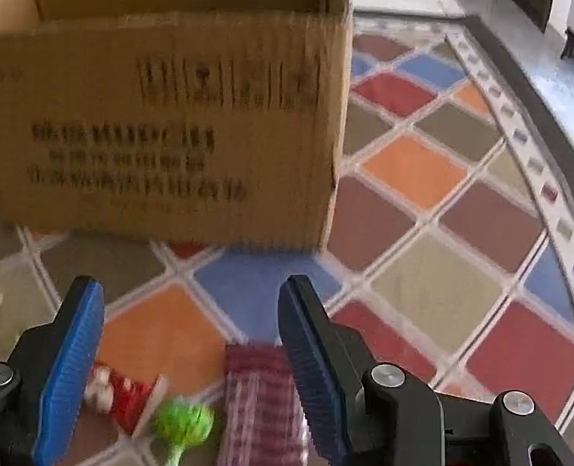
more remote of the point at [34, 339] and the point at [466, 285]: The point at [466, 285].
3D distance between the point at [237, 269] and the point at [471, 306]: 5.7in.
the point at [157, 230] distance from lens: 10.9in.
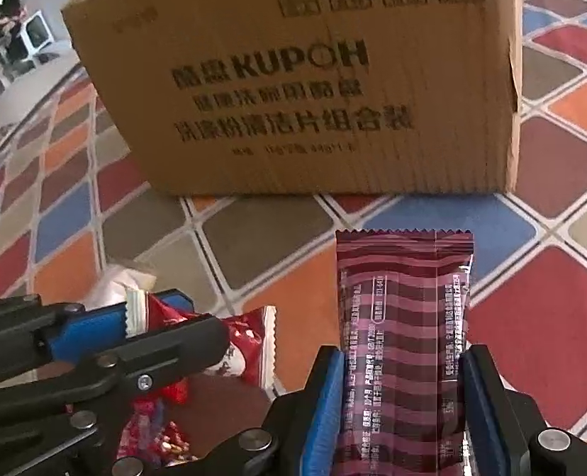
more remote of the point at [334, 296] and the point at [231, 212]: The point at [231, 212].
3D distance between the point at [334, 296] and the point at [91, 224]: 8.7in.
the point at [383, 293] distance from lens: 5.0in.
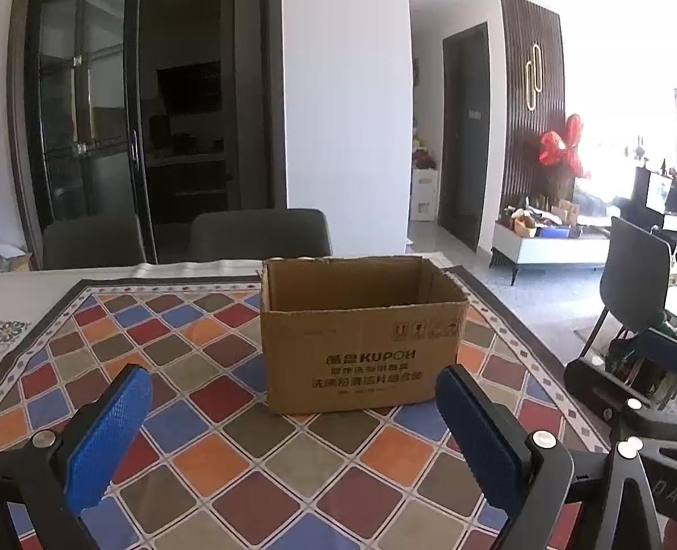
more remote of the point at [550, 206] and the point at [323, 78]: The point at [550, 206].
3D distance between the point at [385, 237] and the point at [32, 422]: 63.4in.
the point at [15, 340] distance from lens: 17.5in.
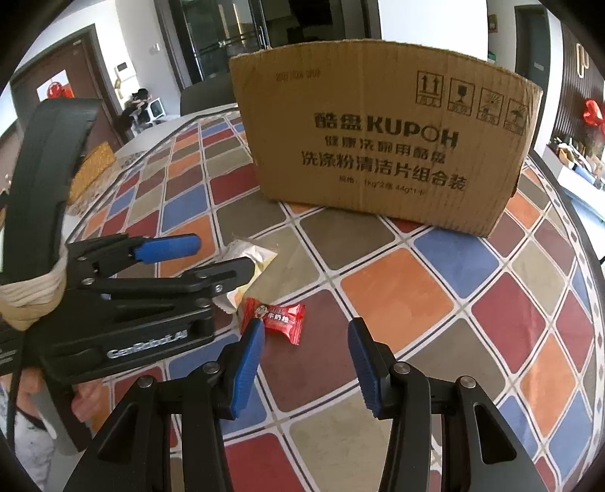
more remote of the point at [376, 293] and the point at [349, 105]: The point at [376, 293].
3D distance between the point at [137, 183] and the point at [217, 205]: 11.0in.
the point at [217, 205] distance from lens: 10.0in.
